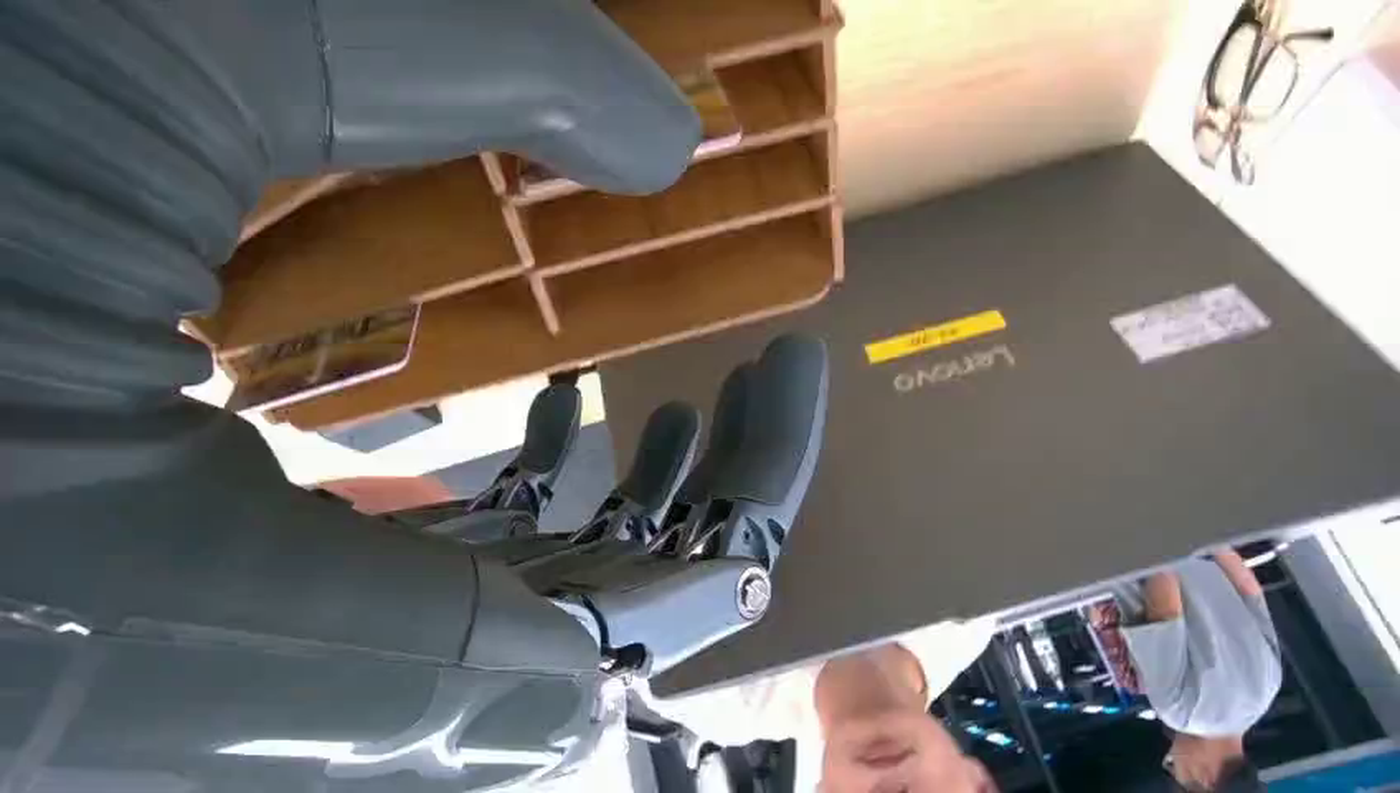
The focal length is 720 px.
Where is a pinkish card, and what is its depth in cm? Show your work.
Position in the image: (321, 354)
Edges: (232, 388), (411, 335)
Span in the image = √((411 − 232)² + (388 − 335)²) = 187 px
Actual span ≈ 5.3 cm
Distance from the camera = focal length × actual span ÷ span in the image = 720 × 5.3 ÷ 187 = 20.4 cm
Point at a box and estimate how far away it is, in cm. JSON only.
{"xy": [694, 273], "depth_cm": 24.5}
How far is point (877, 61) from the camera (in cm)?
34.1
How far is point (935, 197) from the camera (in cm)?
43.4
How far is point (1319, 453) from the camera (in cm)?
29.5
